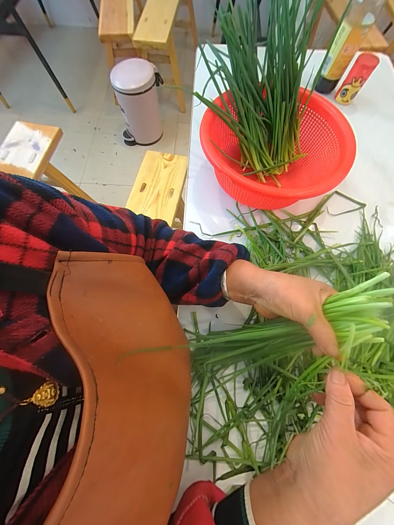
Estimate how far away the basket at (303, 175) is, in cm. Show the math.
Edges: (200, 146), (356, 146)
True size ≈ 31.7 cm
Size in pixels = 356 - 200 = 156 px
Focal length ≈ 200 px
Distance from the camera = focal length × true size / size in pixels = 200 × 31.7 / 156 = 40.6 cm
